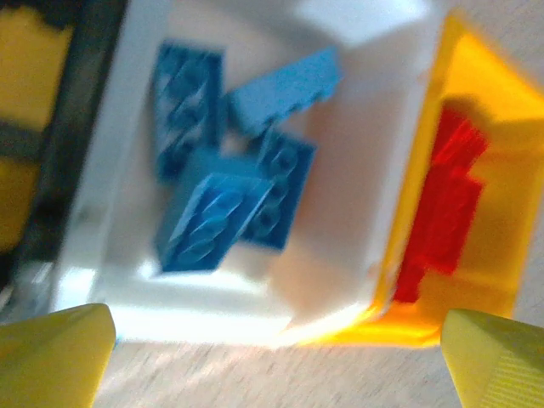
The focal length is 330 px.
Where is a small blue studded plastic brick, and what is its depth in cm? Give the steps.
Position in the image: (219, 191)
Opposite edges: (180, 270), (237, 158)
Size in pixels = √((237 − 180)² + (270 − 158)²) = 126 px
True size ≈ 5.9 cm
Distance = focal length × true size ÷ size in pixels = 330 × 5.9 ÷ 126 = 15.5 cm
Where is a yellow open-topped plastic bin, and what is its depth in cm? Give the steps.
Position in the image: (473, 81)
Opposite edges: (407, 345), (516, 72)
Size in pixels = √((516 − 407)² + (345 − 72)²) = 294 px
True size ≈ 17.7 cm
Distance = focal length × true size ÷ size in pixels = 330 × 17.7 ÷ 294 = 19.9 cm
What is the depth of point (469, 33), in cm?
16.1
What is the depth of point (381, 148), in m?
0.156
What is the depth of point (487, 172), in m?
0.228
